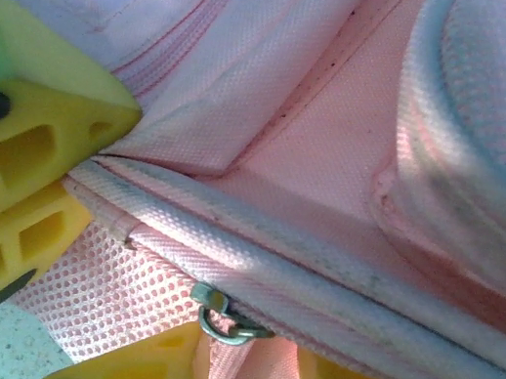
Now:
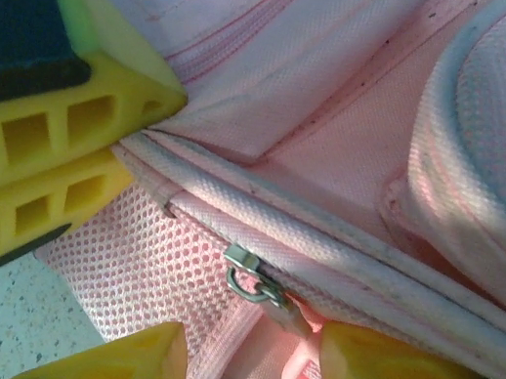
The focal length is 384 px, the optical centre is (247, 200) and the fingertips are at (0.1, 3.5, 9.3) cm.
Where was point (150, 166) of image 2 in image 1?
[104, 198]
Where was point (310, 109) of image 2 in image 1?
[276, 104]
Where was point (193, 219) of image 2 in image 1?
[155, 254]
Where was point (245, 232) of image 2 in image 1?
[212, 267]
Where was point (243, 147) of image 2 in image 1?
[207, 158]
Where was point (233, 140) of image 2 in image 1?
[195, 152]
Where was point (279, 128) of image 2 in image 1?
[245, 131]
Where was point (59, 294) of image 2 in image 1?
[46, 335]
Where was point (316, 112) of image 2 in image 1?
[285, 105]
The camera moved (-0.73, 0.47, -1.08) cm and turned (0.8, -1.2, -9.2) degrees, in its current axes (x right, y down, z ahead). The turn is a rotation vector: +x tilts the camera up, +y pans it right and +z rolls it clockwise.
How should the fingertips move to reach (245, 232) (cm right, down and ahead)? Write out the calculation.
Same point in image 1: (212, 267)
Lens distortion: small
With the camera's turn undone = (212, 267) rotated by (-0.8, 1.2, 9.2) degrees = (209, 267)
Parallax in x = 209 − 245 = -36 px
Pixels from centre = 209 − 247 = -38 px
Depth = (focal length × move right − pixels from centre × move ahead) ÷ parallax = (384 × (-0.73) − (-38) × (-1.08)) ÷ (-36) = (-280.32 − 41.04) ÷ (-36) = -321.36 ÷ (-36) = 8.9 cm
Right of the camera = (x − centre x) × depth ÷ focal length = (245 − 247) × 8.9 ÷ 384 = 0.0 cm
Down from the camera = (y − centre y) × depth ÷ focal length = (232 − 200) × 8.9 ÷ 384 = 0.7 cm
From the fingertips = (right, down, depth) − fingertips = (0.0, 0.7, 8.9) − (0.1, 3.5, 9.3) = (-0.1, -2.8, -0.4) cm
Is that point where the fingertips would close? no
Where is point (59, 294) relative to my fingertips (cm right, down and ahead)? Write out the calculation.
Same point in image 1: (46, 335)
Lens distortion: small
With the camera's turn undone = (46, 335) rotated by (-0.8, 1.2, 9.2) degrees = (36, 306)
Parallax in x = 36 − 59 = -23 px
Pixels from centre = 36 − 247 = -211 px
Depth = (focal length × move right − pixels from centre × move ahead) ÷ parallax = (384 × (-0.73) − (-211) × (-1.08)) ÷ (-23) = (-280.32 − 227.88) ÷ (-23) = -508.2 ÷ (-23) = 22.1 cm
Right of the camera ≈ -11.0 cm
Down from the camera ≈ 5.5 cm
From the fingertips = (right, down, depth) − fingertips = (-11.0, 5.5, 22.1) − (0.1, 3.5, 9.3) = (-11.1, 2.0, 12.8) cm
Is that point where the fingertips would close? no
